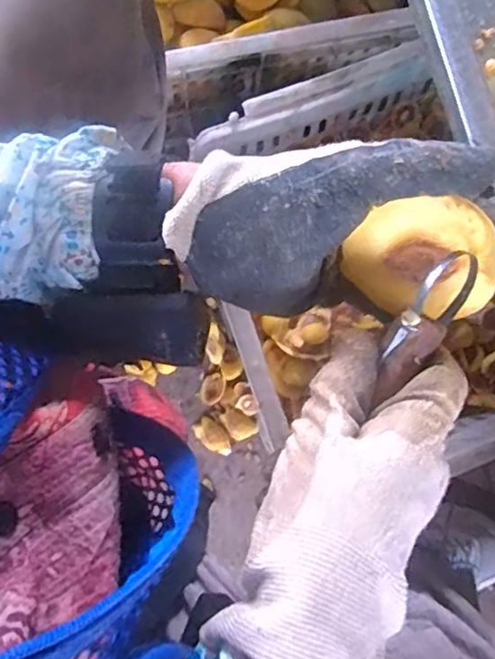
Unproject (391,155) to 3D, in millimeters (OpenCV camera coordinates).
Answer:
(61, -75, 244)

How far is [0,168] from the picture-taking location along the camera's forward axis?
0.258 meters

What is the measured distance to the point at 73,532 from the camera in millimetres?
266

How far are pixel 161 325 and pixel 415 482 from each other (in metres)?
0.125

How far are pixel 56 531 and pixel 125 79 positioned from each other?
0.300 metres

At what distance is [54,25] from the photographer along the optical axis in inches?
14.11

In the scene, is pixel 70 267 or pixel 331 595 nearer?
pixel 331 595

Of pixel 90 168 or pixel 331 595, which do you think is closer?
pixel 331 595

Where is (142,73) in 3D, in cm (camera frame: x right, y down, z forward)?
(-7.9, -19.1, 41.4)

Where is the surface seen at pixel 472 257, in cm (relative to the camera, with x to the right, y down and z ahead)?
(10.2, -3.4, 26.7)

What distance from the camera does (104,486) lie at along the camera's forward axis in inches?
10.85

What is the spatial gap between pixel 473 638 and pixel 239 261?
0.310 meters

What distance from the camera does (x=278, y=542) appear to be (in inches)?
9.60

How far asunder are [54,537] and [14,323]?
99mm

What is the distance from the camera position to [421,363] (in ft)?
0.876

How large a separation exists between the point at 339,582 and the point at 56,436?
0.129 metres

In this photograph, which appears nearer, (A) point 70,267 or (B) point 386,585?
(B) point 386,585

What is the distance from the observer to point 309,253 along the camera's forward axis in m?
0.264

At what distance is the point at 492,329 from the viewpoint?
600mm

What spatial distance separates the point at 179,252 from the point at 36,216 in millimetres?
66

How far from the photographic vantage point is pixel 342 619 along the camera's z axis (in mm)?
237
